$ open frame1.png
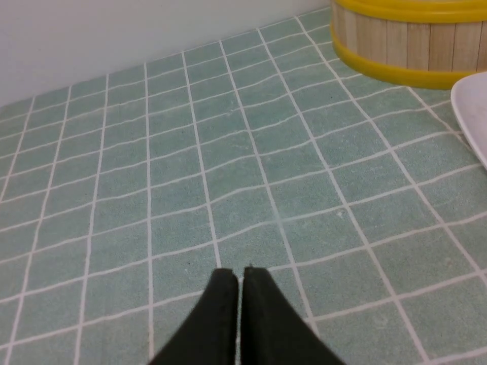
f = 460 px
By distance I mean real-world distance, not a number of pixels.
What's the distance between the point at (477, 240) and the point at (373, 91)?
17.7 cm
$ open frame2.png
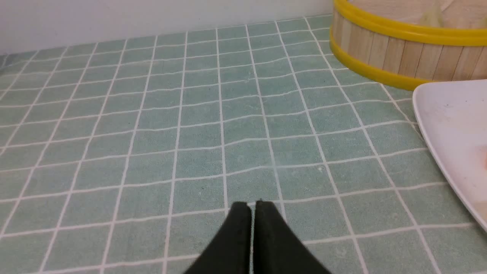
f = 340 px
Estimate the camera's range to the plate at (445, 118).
33.5 cm
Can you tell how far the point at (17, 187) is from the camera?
32.6 cm
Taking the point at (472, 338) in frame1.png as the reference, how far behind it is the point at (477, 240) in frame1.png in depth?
4.1 cm
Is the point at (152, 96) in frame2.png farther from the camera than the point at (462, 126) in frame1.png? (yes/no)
yes
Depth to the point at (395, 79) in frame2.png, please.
38.7 cm
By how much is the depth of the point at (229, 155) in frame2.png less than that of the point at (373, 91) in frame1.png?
7.4 cm
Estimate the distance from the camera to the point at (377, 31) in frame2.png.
37.1 cm
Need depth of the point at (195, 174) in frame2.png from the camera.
32.0 cm
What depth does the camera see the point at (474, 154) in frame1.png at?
32.3 cm
